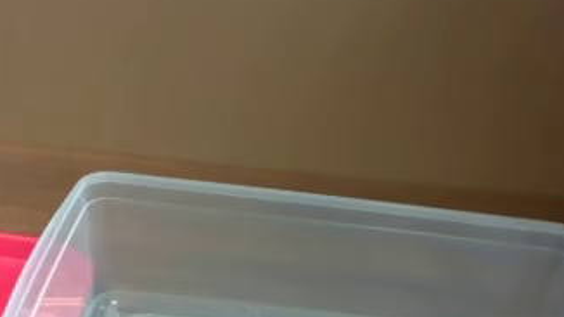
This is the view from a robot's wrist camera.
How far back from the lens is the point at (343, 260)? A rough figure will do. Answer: 36 cm
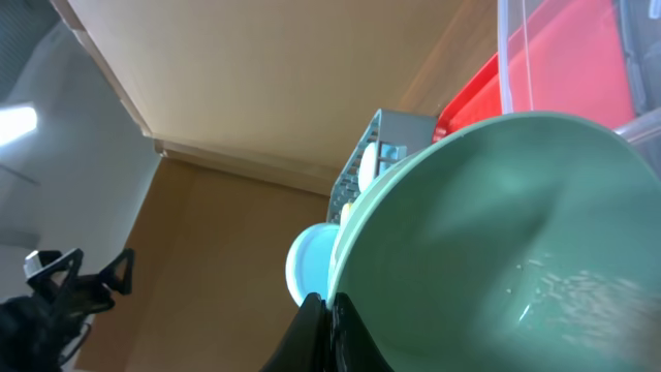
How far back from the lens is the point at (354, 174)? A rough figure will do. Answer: 87 cm
